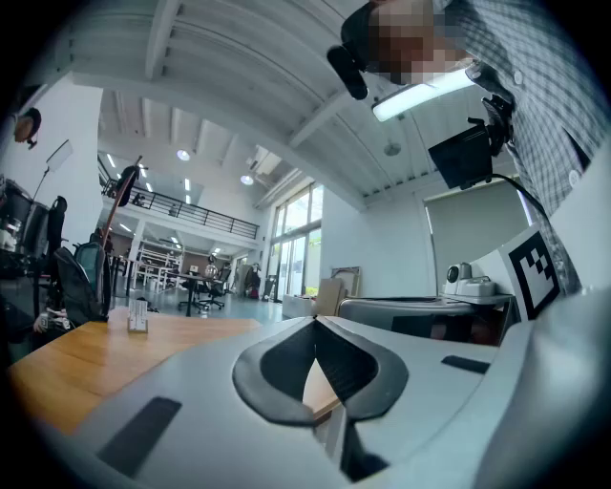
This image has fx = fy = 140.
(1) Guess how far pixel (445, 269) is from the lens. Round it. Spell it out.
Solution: one hundred seventy-eight centimetres
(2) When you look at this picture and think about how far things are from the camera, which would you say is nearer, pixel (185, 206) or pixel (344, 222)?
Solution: pixel (344, 222)
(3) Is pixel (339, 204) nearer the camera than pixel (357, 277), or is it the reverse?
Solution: pixel (357, 277)
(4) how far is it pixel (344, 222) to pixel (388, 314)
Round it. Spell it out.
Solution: three hundred twenty-seven centimetres
